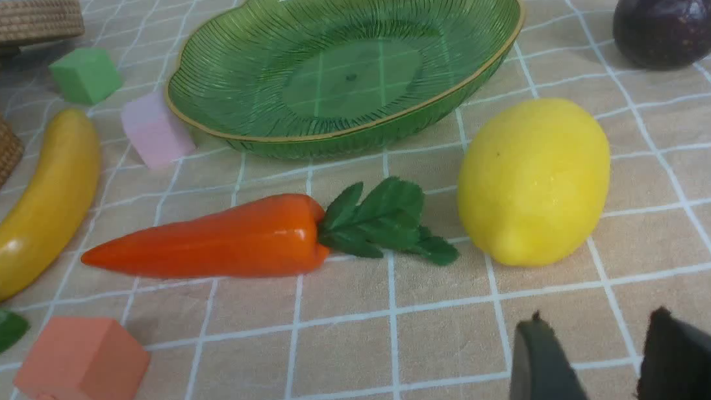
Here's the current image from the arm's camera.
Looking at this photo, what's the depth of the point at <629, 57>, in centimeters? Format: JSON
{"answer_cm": 36.8}
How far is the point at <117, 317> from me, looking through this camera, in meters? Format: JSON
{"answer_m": 0.320}
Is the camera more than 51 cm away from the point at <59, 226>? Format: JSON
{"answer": false}
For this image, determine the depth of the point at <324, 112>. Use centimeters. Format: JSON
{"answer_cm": 42.2}
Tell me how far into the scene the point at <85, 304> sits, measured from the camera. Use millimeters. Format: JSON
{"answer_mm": 333}
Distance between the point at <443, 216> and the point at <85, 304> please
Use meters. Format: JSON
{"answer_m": 0.206}
